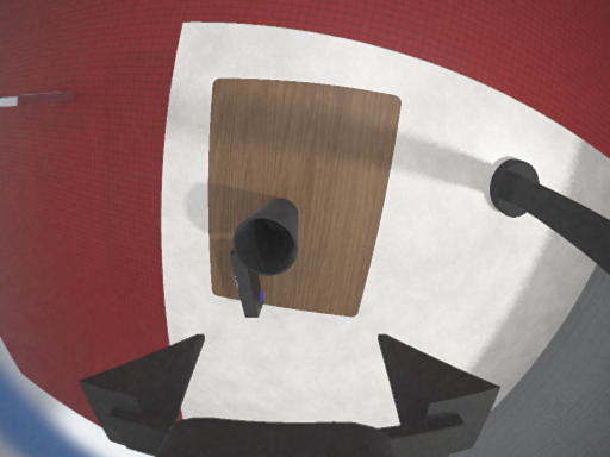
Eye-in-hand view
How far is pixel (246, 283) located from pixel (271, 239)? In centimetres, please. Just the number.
8.1
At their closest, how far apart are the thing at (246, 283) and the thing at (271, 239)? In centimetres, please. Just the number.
3.3
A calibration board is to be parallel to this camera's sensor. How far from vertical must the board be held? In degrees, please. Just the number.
67
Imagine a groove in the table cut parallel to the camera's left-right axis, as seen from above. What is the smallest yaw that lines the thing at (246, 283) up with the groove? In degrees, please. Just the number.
84
